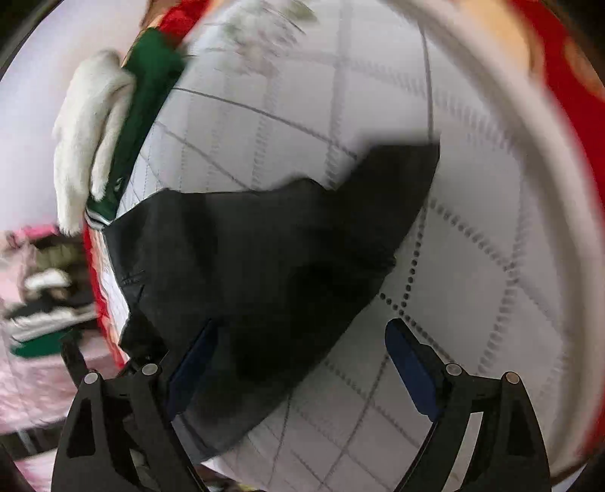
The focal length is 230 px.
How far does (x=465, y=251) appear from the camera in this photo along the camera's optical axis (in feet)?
0.417

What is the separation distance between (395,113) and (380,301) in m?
0.138

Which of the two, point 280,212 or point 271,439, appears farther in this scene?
point 271,439

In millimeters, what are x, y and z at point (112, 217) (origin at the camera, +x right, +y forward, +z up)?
(-421, 380, 88)

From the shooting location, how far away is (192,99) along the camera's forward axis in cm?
24.1

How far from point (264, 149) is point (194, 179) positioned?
0.110m

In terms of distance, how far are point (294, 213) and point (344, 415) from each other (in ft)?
0.631

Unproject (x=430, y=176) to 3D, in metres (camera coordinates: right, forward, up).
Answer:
(0.083, 0.127, 0.052)

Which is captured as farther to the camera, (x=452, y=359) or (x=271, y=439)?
(x=271, y=439)

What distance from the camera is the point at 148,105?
0.248 m

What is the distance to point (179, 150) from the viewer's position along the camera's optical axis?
0.868 feet

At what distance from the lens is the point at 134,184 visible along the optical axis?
0.339 m

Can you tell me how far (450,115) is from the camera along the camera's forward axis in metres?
0.115

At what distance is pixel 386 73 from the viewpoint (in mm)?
129

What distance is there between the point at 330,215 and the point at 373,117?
84 mm

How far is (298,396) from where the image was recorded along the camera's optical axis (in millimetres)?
210

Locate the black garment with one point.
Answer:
(264, 257)

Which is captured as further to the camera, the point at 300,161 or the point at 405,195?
the point at 300,161
